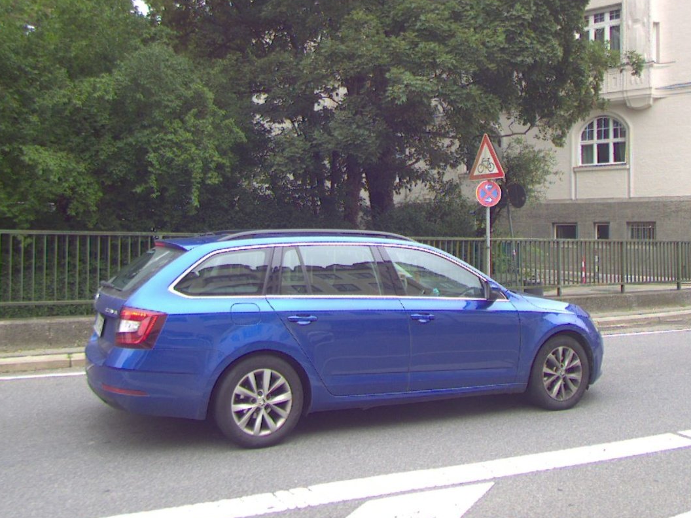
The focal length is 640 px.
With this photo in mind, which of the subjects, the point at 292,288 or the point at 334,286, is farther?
the point at 334,286

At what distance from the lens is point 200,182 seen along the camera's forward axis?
14220 millimetres

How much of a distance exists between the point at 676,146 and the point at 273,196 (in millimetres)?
16294

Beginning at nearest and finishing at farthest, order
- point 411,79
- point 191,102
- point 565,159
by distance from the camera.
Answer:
point 411,79 → point 191,102 → point 565,159

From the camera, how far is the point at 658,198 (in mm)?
24270

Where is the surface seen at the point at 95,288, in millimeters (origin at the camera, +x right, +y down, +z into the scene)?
(-1696, 189, 4297)

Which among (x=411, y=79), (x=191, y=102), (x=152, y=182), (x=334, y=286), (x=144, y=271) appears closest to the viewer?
(x=144, y=271)

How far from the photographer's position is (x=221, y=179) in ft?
49.3

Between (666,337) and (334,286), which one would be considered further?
(666,337)

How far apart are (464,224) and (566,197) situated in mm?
8923

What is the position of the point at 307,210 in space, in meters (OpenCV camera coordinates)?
(-0.98, -1.19, 16.26)

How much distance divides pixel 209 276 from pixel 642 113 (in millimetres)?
23989

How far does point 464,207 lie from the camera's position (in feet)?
69.4

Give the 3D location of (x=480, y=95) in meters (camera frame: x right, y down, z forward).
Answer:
(2.55, -3.01, 12.27)

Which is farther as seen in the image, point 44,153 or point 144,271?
point 44,153

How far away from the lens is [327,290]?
4.78m

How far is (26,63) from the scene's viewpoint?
1354 centimetres

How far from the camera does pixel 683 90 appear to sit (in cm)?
2370

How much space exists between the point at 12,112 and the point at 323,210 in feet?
24.6

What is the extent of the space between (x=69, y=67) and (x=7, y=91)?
299 cm

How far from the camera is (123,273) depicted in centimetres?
422

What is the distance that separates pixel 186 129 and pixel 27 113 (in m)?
2.92

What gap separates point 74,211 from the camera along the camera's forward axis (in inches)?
523
